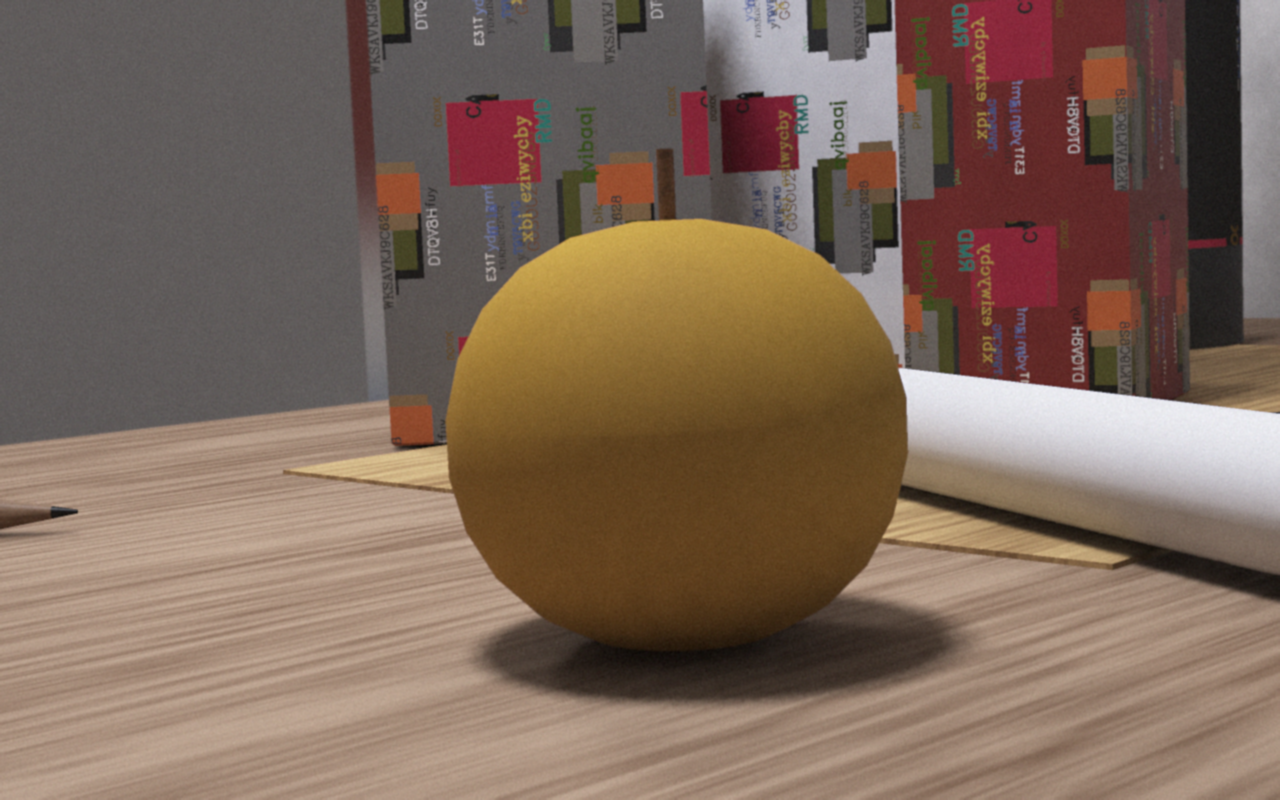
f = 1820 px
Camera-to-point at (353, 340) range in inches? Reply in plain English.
Depth: 242.3 inches.
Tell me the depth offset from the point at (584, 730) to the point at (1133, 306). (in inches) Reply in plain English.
Around 10.8 inches, I think.
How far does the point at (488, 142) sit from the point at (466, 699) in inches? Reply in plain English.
approx 11.3 inches
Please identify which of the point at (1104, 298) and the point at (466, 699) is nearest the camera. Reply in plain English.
It looks like the point at (466, 699) is nearer.
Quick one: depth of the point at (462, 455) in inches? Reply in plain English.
Looks like 9.8 inches.
